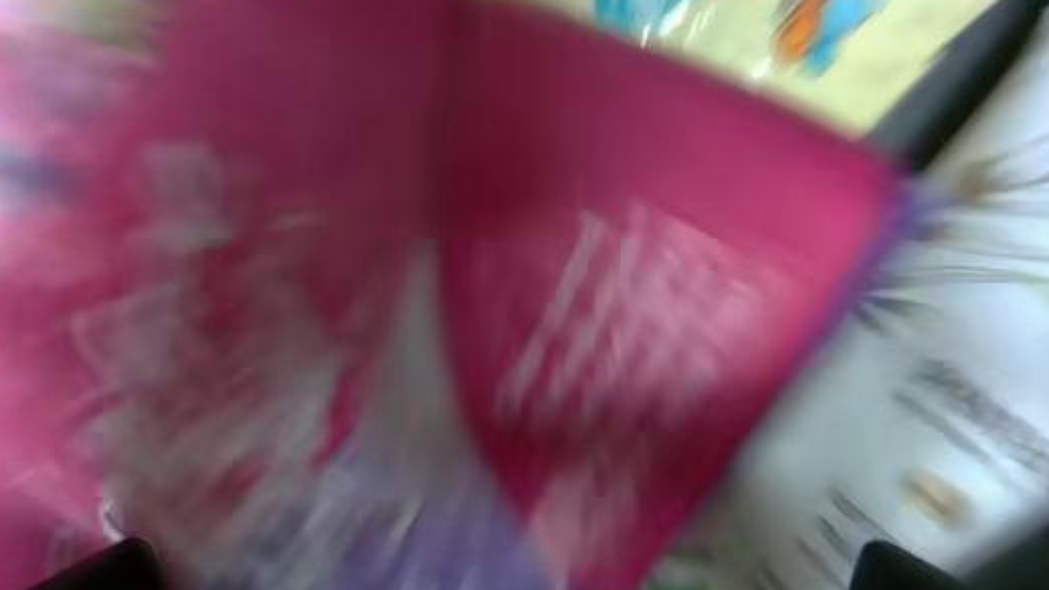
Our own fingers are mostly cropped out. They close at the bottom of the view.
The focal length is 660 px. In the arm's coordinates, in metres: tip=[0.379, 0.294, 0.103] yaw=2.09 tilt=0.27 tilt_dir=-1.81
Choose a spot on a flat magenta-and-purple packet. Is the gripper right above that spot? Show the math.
Flat magenta-and-purple packet: pixel (451, 384)
Going straight down, the gripper lands at: (514, 499)
Error right in the image ≈ -0.012 m
Error up in the image ≈ 0.019 m
Image right, in the arm's axes = (cos(yaw), sin(yaw)) = (cos(2.09), sin(2.09)) = (-0.496, 0.868)
Image up, in the arm's axes = (-sin(yaw), cos(yaw)) = (-0.868, -0.496)
Move = error right · image right + error up · image up = -0.012 · (-0.496, 0.868) + 0.019 · (-0.868, -0.496) = (-0.011, -0.020) m
New position = tip + move = (0.379, 0.294) + (-0.011, -0.020) = (0.368, 0.274) m
Distance to move = √((-0.011)² + (-0.020)²) = 0.023 m
Lined up (within 0.02 m)? 0.023 ≥ 0.02, so no
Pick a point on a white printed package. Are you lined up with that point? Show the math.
White printed package: pixel (977, 425)
Going straight down, the gripper lands at: (514, 499)
Error right in the image ≈ 0.082 m
Error up in the image ≈ 0.013 m
Image right, in the arm's axes = (cos(yaw), sin(yaw)) = (cos(2.09), sin(2.09)) = (-0.496, 0.868)
Image up, in the arm's axes = (-sin(yaw), cos(yaw)) = (-0.868, -0.496)
Move = error right · image right + error up · image up = 0.082 · (-0.496, 0.868) + 0.013 · (-0.868, -0.496) = (-0.052, 0.065) m
New position = tip + move = (0.379, 0.294) + (-0.052, 0.065) = (0.327, 0.359) m
Distance to move = √((-0.052)² + 0.065²) = 0.083 m
Lined up (within 0.02 m)? 0.083 ≥ 0.02, so no
